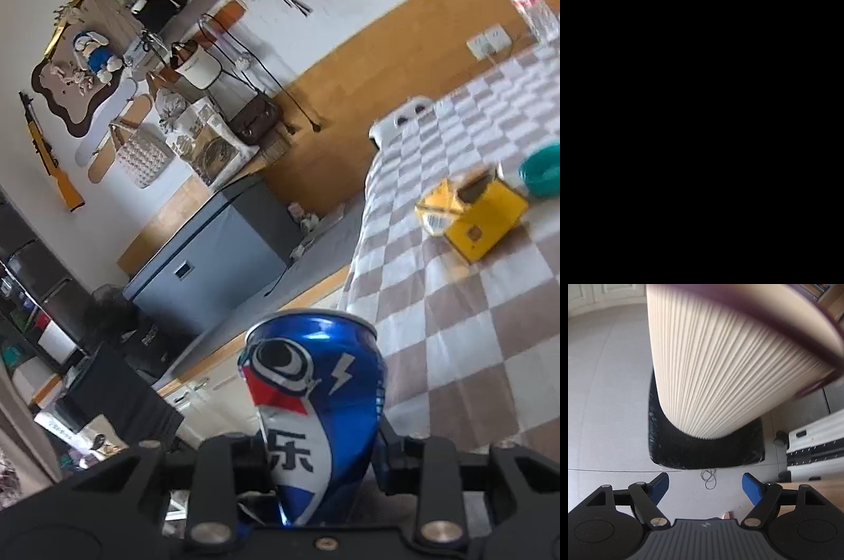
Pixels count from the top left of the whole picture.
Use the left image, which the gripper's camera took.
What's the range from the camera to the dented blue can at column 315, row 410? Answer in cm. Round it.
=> 10 centimeters.
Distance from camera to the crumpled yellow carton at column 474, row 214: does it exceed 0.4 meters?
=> No.
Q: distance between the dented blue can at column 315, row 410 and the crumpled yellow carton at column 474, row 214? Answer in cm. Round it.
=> 16 centimeters.
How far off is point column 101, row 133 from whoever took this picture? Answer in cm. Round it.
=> 176 centimeters.
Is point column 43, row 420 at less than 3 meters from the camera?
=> Yes.
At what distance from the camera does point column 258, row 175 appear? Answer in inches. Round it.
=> 64 inches.
